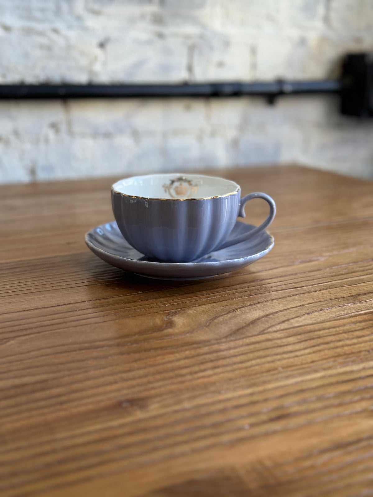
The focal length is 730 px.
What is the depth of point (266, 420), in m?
0.425
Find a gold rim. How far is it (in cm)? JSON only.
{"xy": [174, 199], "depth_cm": 55.7}
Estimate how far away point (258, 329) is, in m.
0.509
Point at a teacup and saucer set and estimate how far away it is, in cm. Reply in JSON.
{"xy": [179, 228], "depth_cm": 56.4}
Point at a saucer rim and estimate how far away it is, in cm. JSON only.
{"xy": [180, 264], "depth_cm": 55.4}
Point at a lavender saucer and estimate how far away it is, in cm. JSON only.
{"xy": [177, 271], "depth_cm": 55.8}
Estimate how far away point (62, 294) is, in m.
0.566
